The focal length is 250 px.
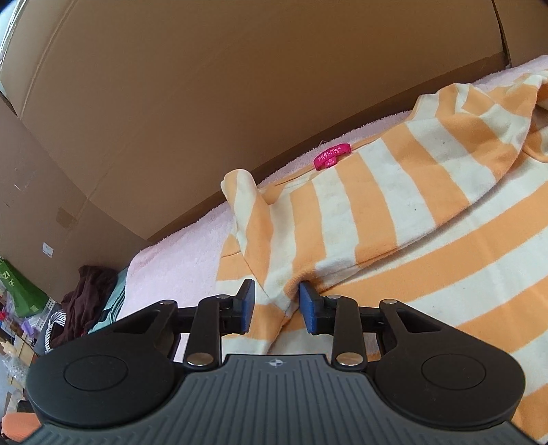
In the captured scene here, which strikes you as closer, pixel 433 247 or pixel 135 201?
pixel 433 247

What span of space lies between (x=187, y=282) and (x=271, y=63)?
10.30 inches

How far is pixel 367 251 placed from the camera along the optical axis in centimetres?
14.6

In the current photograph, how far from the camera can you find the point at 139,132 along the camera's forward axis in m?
0.28

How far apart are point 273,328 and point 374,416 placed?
0.10m

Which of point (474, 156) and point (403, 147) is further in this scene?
point (403, 147)

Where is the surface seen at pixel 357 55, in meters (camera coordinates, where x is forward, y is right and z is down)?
(0.213, 0.086, -0.178)

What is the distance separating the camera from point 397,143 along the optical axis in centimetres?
17.9

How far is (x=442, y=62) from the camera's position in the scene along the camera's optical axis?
0.20 m

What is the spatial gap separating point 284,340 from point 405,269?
0.264ft

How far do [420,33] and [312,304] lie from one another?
0.953ft

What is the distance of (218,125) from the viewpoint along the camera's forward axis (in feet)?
0.92

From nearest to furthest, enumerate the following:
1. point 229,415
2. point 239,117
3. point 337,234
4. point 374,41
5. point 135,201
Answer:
point 229,415 → point 337,234 → point 374,41 → point 239,117 → point 135,201

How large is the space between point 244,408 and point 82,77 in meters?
0.38

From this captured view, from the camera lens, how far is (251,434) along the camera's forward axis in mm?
36

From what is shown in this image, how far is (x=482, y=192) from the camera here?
0.11m

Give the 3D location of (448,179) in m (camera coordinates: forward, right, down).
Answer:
(0.136, 0.112, -0.029)

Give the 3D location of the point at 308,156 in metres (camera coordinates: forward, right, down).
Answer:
(0.270, 0.035, -0.075)

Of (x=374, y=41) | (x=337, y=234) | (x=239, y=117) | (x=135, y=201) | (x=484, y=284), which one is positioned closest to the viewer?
(x=484, y=284)

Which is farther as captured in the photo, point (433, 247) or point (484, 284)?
point (433, 247)

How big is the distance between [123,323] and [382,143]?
0.21 meters

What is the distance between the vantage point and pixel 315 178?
0.756 ft

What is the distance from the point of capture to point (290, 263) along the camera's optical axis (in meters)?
0.18
